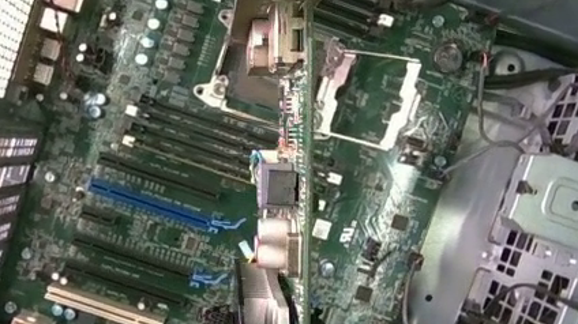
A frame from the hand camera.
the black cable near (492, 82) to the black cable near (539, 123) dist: 4.4 cm.
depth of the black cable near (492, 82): 39.8 cm.
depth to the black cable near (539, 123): 38.1 cm.
